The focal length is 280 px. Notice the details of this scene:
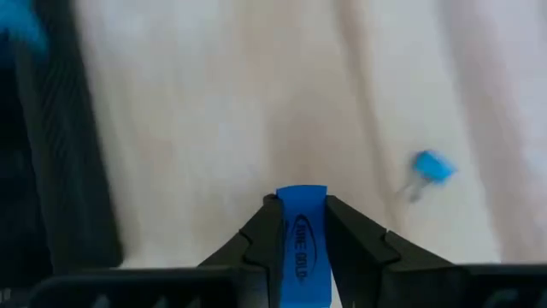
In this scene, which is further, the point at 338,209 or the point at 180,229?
the point at 180,229

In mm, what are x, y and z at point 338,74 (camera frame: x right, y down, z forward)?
(32, -42, 142)

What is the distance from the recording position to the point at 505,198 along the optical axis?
13.7 centimetres

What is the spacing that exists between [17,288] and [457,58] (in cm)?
24.8

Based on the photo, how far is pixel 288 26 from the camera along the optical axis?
5.65 inches

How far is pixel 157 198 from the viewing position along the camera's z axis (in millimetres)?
143

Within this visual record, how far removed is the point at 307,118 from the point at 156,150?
0.262 feet

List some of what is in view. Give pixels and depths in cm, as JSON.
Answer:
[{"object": "pale wooden table", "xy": [214, 128], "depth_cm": 14.3}, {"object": "flat blue printed eraser", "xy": [302, 244], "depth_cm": 9.6}]

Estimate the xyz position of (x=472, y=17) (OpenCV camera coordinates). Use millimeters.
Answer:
(101, -72, 141)

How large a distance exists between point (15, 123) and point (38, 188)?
3.6cm

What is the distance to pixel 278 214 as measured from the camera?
0.087 meters

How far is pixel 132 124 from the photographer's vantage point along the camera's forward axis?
0.145 m

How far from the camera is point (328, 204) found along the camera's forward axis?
0.095 metres

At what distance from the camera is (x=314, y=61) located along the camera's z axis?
0.468 feet

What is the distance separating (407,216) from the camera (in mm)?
139

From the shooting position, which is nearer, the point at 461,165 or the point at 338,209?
the point at 338,209

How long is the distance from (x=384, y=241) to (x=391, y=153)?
0.082m
